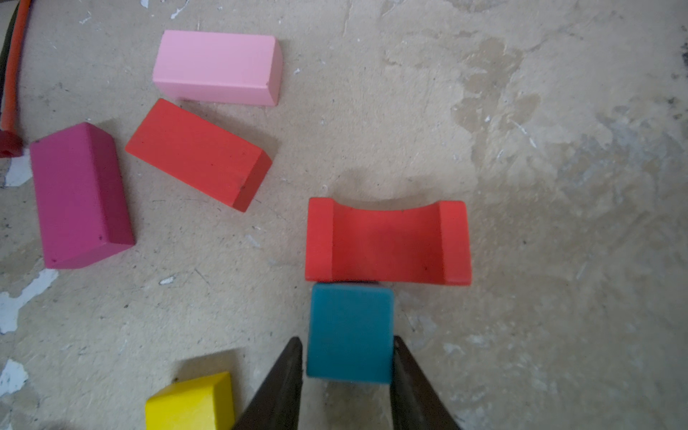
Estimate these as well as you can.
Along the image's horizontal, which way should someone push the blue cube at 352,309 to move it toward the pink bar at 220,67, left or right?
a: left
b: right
a
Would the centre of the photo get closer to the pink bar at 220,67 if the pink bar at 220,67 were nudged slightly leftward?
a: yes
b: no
b
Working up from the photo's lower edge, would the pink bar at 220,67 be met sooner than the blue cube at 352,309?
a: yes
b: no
b
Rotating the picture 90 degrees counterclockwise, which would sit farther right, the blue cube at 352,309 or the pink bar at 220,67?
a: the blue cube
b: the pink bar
a
